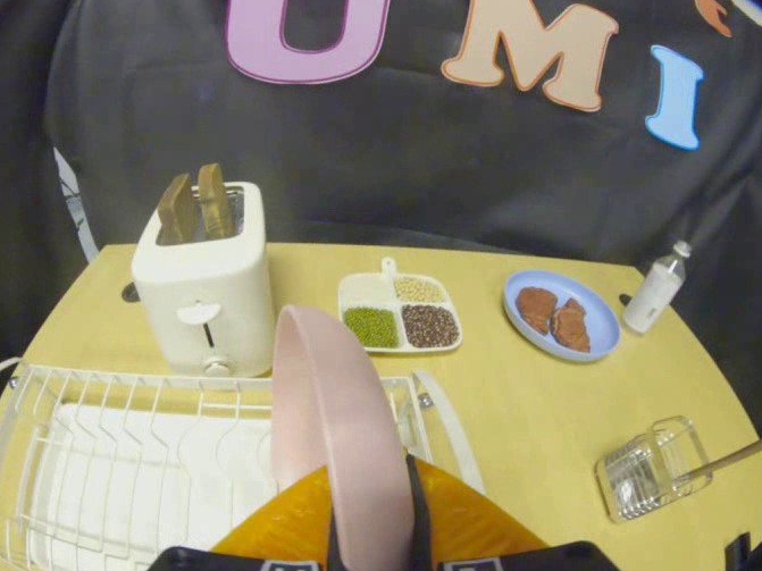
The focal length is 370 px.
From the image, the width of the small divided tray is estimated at seventeen centimetres.
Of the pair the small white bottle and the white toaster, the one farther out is the small white bottle.
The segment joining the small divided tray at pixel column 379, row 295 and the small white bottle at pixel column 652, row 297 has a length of forty-eight centimetres.
